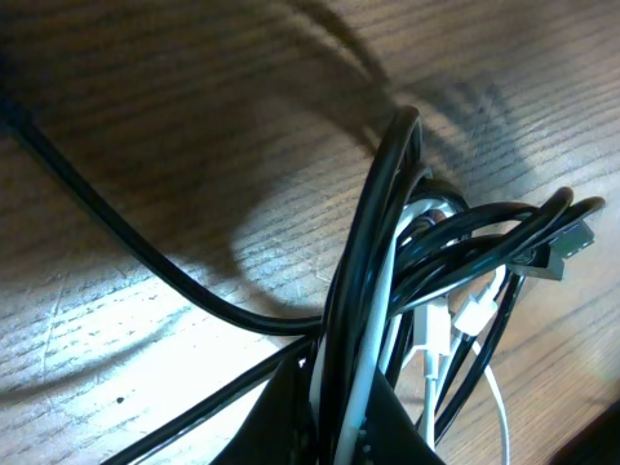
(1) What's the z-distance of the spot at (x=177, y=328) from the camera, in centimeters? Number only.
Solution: 11.6
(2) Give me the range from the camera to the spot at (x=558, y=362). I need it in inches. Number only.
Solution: 9.1
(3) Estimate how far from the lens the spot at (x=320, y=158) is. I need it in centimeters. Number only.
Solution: 11.7
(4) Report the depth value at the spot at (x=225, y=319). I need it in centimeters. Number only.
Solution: 12.2
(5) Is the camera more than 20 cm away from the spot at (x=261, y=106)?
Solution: no
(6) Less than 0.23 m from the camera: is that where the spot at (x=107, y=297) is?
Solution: yes
